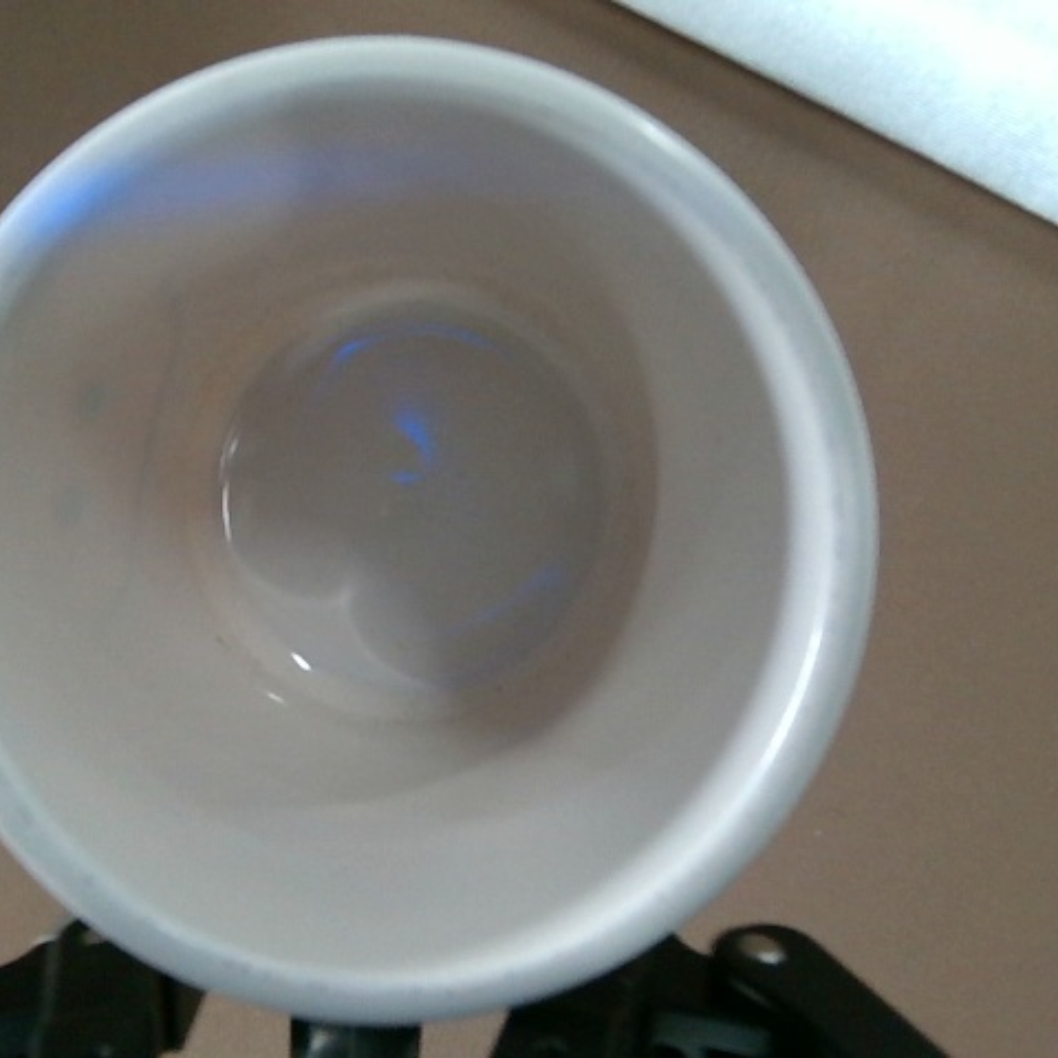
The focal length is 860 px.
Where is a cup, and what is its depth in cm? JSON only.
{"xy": [384, 494], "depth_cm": 16.6}
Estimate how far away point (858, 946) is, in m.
0.174
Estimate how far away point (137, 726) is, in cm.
10.9
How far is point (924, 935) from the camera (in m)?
0.173
